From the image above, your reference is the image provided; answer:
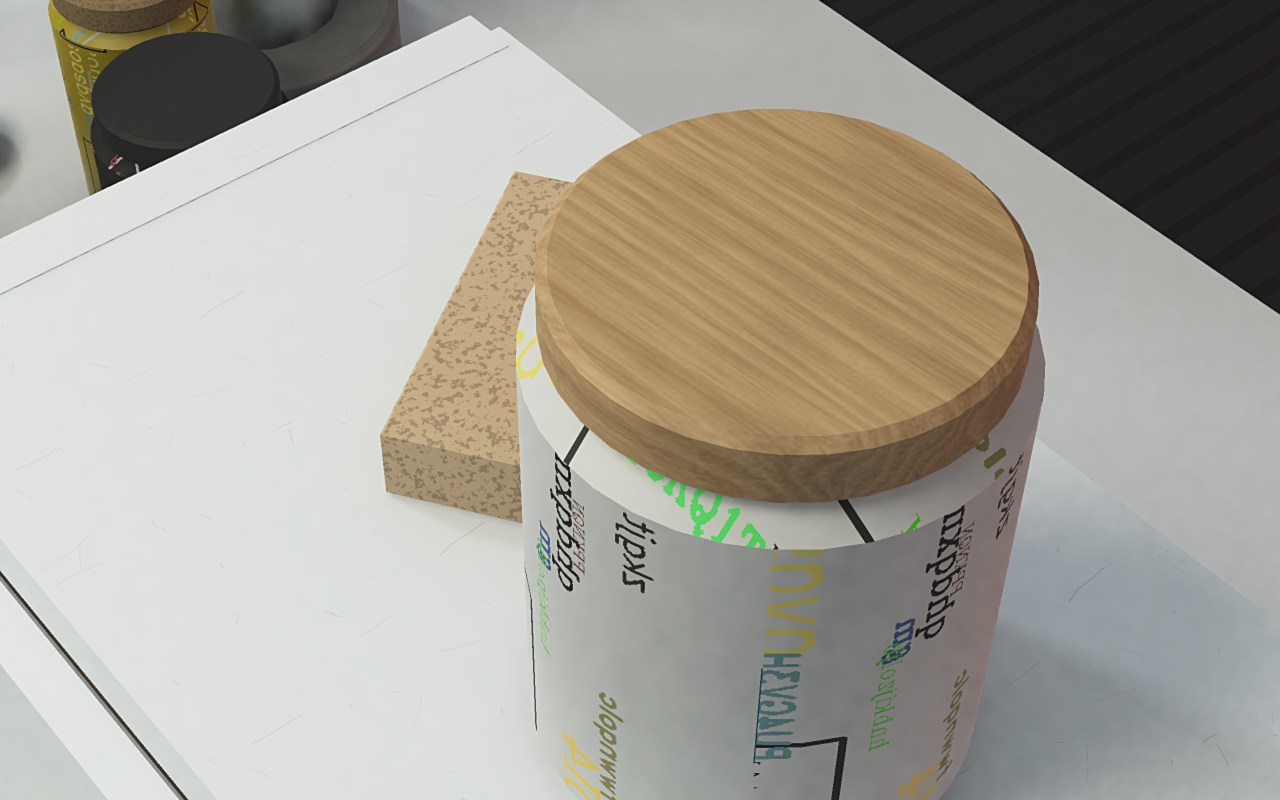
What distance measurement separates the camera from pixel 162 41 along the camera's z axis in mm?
916

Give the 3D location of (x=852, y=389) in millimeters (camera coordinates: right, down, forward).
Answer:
(33, -2, 337)

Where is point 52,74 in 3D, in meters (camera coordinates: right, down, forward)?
(-0.300, -0.166, 1.114)

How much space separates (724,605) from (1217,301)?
0.707m

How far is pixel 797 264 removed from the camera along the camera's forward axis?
0.356 metres

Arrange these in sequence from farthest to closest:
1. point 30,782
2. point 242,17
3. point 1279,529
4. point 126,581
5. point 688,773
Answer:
point 242,17 → point 1279,529 → point 30,782 → point 126,581 → point 688,773

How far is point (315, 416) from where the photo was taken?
0.497 m

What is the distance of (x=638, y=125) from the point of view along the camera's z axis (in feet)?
3.580

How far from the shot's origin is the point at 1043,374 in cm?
36.7

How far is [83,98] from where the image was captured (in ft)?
3.144

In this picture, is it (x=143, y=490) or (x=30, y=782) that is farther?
(x=30, y=782)

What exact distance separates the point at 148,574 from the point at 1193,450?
58.9 centimetres

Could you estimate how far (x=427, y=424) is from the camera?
0.468m

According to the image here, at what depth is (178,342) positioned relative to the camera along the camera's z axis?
51.3 centimetres

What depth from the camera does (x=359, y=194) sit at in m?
0.550

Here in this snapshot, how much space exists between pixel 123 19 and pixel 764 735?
63.6 cm

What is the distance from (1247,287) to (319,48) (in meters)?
1.414

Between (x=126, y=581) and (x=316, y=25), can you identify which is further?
(x=316, y=25)

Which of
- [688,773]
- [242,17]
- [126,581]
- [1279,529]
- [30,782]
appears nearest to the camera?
[688,773]

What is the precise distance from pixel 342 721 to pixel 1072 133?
82.05 inches

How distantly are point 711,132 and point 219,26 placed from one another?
732 mm

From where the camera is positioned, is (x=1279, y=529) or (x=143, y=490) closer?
(x=143, y=490)

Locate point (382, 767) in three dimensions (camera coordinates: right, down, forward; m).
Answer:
(-0.051, 0.073, 0.431)
